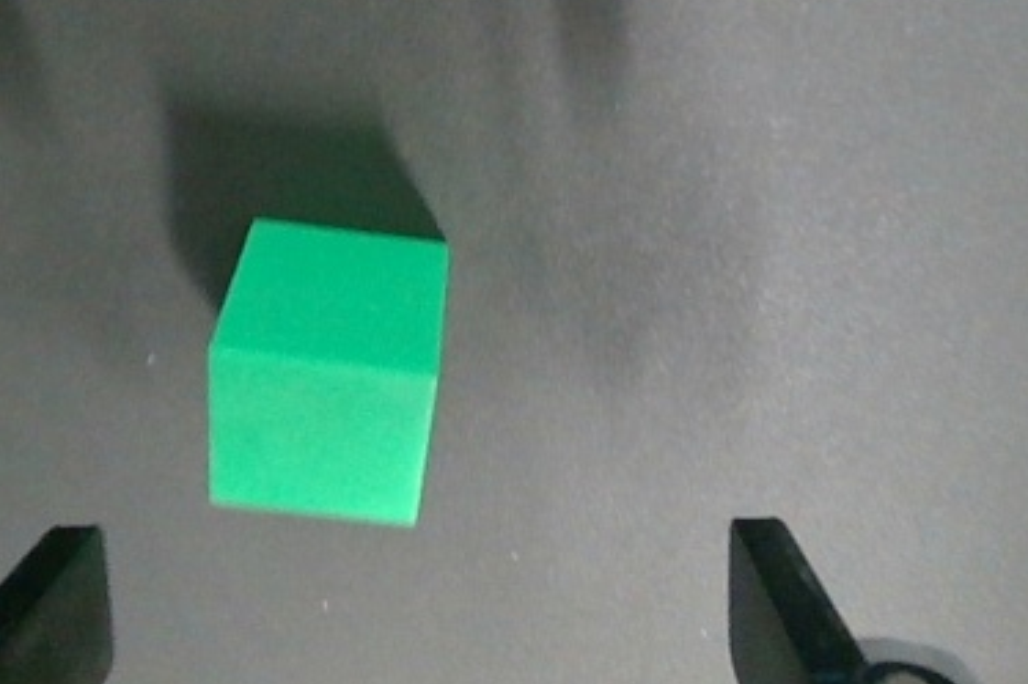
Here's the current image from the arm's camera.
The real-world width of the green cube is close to 1.3 inches.
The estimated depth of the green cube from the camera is 6.6 inches.
